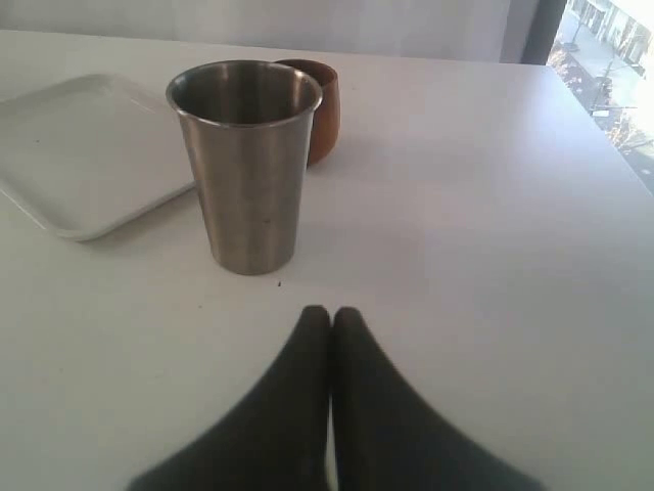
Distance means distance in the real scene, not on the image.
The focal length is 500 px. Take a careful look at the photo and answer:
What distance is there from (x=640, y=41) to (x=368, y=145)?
1.652 meters

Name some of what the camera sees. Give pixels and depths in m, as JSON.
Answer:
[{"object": "steel tumbler", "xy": [246, 165], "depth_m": 0.275}, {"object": "wooden cup", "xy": [327, 123], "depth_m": 0.442}]

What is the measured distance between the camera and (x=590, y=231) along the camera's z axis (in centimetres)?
40.5

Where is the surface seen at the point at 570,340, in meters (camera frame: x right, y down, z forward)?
(0.151, 0.071, 0.314)

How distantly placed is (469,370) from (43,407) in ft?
0.758

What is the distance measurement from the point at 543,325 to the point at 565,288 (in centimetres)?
4.4

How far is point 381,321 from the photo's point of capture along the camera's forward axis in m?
0.319

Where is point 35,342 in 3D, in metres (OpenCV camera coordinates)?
(-0.169, 0.068, 0.296)

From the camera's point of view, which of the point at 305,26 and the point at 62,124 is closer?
the point at 62,124

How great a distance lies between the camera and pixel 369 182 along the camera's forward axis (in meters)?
0.450

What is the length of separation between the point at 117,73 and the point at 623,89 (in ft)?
5.578

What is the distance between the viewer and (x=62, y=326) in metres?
0.306

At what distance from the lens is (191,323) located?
1.022 ft

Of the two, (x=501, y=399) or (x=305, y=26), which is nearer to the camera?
(x=501, y=399)

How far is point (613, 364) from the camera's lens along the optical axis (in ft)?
0.986

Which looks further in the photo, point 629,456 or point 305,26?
point 305,26

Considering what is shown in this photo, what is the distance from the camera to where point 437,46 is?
71.9 cm

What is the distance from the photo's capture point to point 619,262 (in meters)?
0.376
